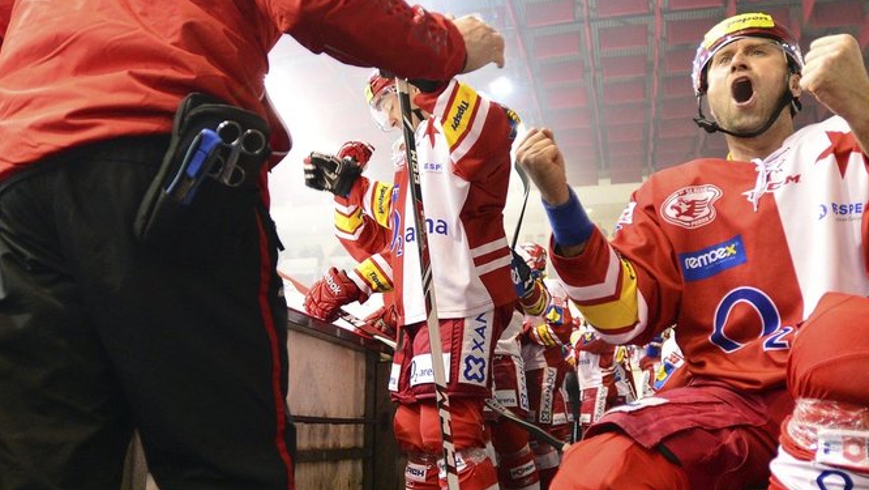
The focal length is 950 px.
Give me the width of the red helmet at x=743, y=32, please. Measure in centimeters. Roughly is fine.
24

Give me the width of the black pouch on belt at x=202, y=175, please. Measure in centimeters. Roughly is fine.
15

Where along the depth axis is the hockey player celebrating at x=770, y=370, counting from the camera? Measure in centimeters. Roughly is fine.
180

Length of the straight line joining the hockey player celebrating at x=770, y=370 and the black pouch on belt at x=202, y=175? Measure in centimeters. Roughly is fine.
108

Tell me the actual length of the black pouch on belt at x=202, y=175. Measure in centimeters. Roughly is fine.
24

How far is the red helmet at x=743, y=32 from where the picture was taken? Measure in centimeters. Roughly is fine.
228

